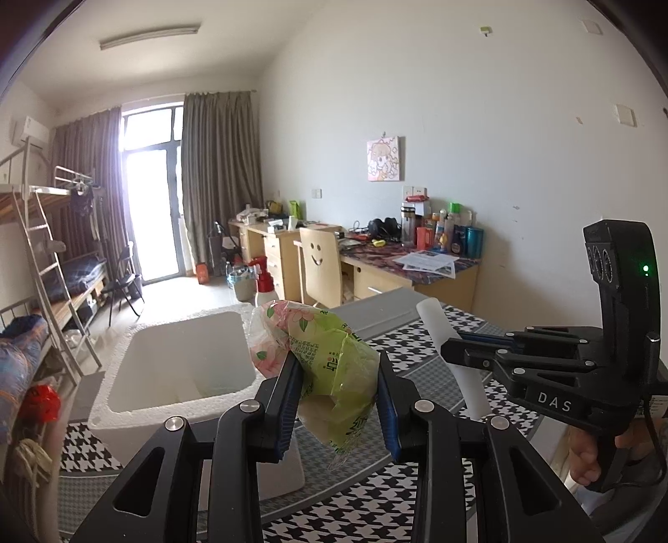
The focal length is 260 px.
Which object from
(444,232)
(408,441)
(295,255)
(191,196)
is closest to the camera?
(408,441)

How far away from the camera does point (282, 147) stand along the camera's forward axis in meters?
2.703

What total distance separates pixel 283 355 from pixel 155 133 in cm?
416.4

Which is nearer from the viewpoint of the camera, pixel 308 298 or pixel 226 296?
pixel 308 298

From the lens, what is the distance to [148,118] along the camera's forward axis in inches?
91.02

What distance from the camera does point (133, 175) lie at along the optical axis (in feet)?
8.189

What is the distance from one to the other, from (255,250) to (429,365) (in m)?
2.467

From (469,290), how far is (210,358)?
1.195 metres

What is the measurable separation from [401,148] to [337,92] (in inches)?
35.78

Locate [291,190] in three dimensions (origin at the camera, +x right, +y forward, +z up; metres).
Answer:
(-0.509, 2.755, 1.144)

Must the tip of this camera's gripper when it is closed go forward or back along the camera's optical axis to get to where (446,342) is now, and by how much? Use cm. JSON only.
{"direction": "forward", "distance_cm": 4.5}

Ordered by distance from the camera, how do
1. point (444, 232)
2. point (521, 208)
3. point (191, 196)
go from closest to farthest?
point (521, 208), point (444, 232), point (191, 196)

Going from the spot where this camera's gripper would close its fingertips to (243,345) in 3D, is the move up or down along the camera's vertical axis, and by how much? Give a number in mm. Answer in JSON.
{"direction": "down", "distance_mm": 32}

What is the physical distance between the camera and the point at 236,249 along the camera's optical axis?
2983mm

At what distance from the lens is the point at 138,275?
2.575 meters

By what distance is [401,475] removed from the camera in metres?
0.237

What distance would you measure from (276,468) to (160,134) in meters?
4.170

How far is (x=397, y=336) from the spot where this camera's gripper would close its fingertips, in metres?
0.420

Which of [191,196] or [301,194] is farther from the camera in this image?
[191,196]

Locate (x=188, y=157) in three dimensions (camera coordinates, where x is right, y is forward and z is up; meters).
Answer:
(-2.040, 2.785, 1.852)

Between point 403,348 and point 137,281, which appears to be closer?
point 403,348

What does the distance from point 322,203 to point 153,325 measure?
2191 mm

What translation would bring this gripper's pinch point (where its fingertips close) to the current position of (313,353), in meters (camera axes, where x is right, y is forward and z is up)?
(-0.010, -0.019, 0.007)

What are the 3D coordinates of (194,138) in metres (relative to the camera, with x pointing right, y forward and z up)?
(-1.970, 2.729, 2.136)

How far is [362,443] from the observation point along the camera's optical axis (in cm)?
28.7

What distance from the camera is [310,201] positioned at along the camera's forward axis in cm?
243.4

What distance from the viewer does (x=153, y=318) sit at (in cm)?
215.8
